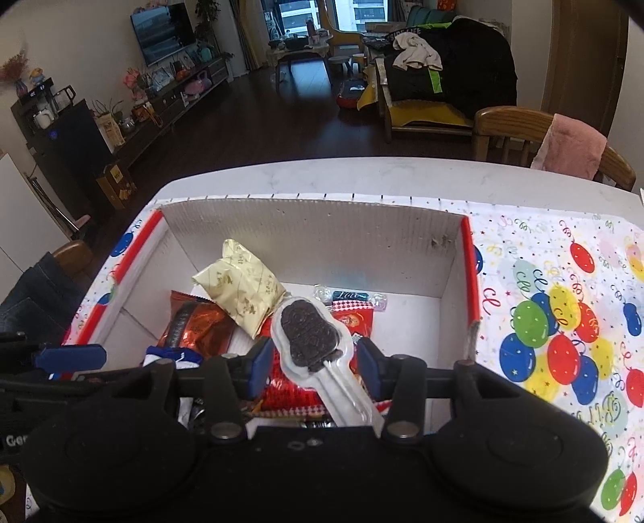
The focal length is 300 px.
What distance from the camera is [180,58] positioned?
2755 millimetres

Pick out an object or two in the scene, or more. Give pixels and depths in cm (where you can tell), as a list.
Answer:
- clear-wrapped dark cookie pop [310, 334]
- small candy [350, 295]: 28.2 cm
- red packet [354, 322]
- pink cloth [564, 149]

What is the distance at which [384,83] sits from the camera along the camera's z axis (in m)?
1.436

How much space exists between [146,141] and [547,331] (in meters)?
2.897

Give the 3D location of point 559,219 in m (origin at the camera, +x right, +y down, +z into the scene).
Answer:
(0.330, -0.073, 0.303)

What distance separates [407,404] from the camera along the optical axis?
68 mm

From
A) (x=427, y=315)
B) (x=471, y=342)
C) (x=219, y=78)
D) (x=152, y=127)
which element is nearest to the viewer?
(x=471, y=342)

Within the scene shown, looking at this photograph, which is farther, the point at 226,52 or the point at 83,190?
the point at 226,52

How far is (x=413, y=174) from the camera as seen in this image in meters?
0.404

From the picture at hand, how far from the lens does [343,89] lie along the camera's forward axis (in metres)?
2.313

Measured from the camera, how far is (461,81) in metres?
1.271

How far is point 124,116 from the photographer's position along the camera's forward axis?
7.019ft

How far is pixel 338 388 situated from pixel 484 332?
0.160 metres

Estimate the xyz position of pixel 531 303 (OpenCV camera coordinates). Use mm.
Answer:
(223, 31, 252)

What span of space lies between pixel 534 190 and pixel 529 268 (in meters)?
0.165

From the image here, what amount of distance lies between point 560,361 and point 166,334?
0.370 meters

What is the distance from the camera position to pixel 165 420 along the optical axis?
0.054 m

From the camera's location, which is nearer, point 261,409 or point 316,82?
point 261,409
